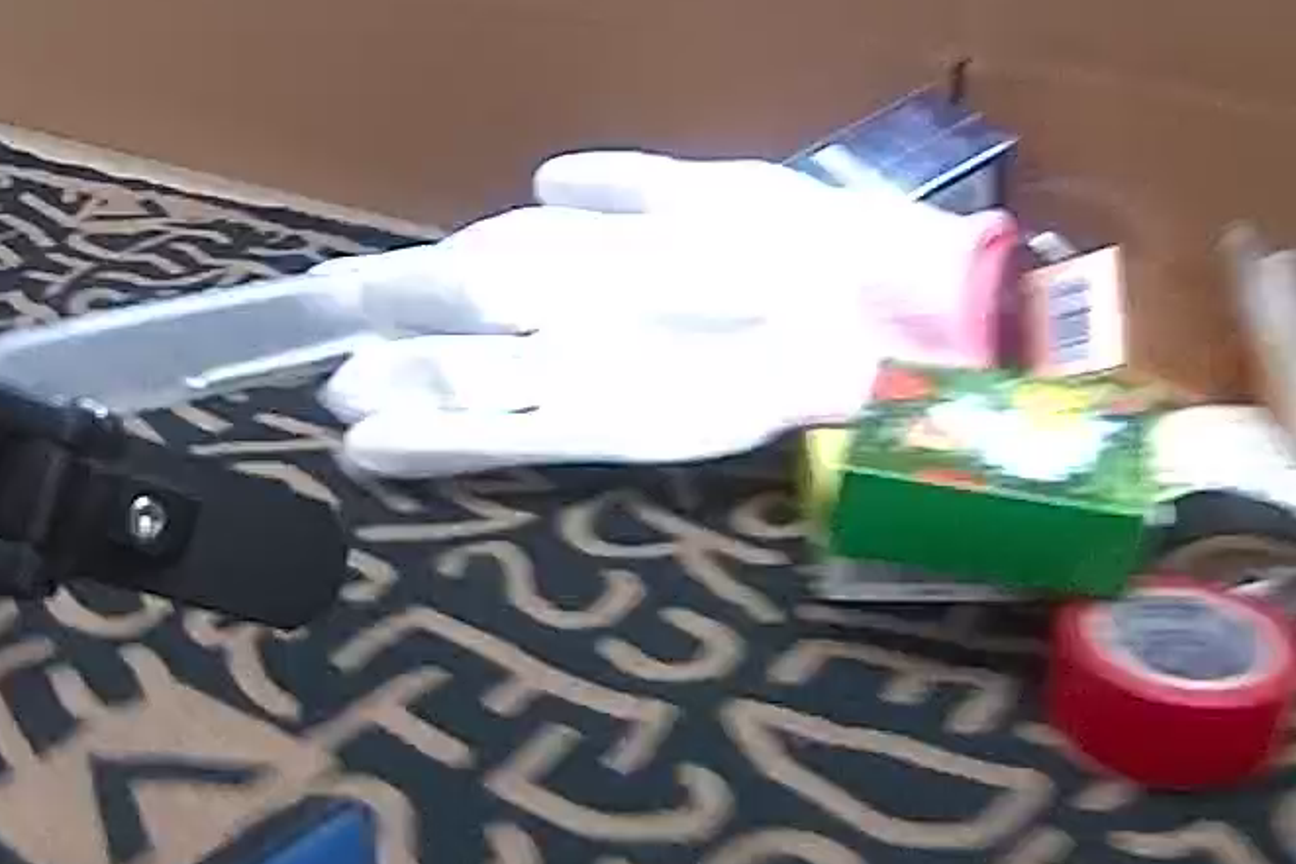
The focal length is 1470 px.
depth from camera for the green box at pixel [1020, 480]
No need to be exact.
Approximately 275 millimetres
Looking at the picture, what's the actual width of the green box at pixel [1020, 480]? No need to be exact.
Approximately 60 millimetres
